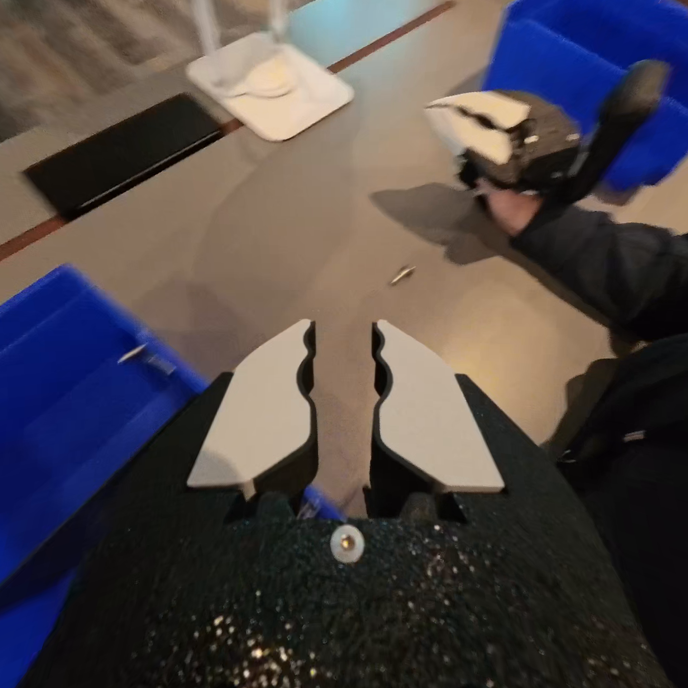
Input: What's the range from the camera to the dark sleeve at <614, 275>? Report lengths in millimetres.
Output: 317 mm
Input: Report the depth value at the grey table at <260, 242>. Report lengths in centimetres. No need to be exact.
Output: 36 cm
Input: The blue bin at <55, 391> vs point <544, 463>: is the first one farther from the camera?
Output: Yes
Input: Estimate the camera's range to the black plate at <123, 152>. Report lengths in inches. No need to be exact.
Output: 15 in
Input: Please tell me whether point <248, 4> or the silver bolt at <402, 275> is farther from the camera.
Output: Point <248, 4>
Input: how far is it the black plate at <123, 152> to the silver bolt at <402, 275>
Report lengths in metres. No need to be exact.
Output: 0.41 m
